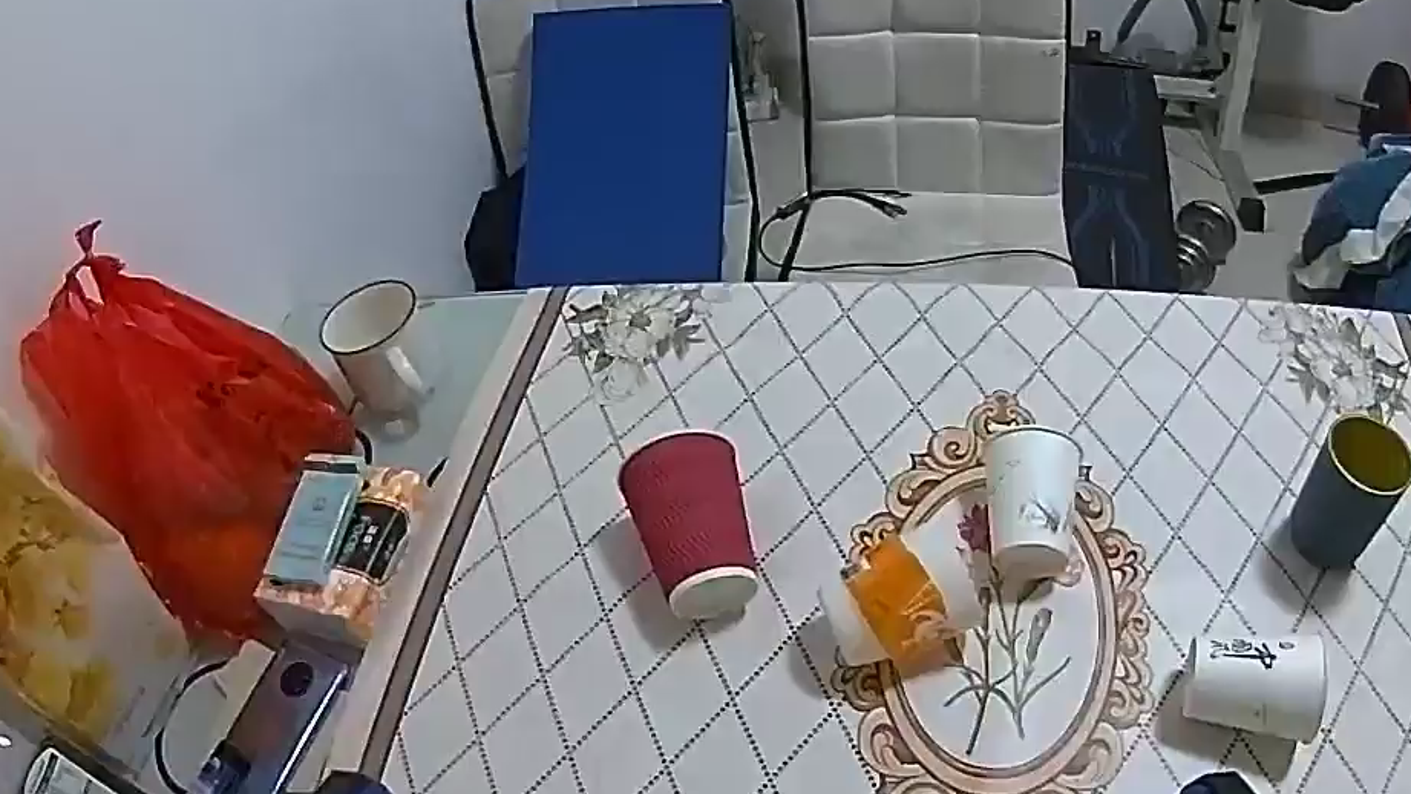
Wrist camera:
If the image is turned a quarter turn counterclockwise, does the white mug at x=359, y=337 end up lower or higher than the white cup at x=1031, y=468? Lower
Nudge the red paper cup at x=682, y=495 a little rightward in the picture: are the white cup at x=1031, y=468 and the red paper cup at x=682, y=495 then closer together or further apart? Closer together
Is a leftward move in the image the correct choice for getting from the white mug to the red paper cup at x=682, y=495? No
